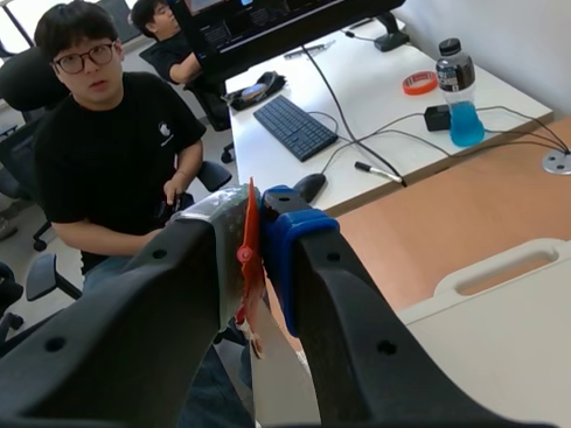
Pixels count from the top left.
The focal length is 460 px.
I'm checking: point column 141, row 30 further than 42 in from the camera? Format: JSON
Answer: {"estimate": true}
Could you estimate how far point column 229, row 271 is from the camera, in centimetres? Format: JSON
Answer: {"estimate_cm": 11.4}
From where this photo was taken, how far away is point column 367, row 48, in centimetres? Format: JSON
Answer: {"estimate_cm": 152.7}
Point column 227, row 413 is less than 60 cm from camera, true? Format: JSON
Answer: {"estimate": false}
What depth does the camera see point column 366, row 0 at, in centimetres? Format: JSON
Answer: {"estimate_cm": 122.1}
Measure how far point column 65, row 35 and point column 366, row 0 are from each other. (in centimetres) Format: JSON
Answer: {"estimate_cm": 76.6}
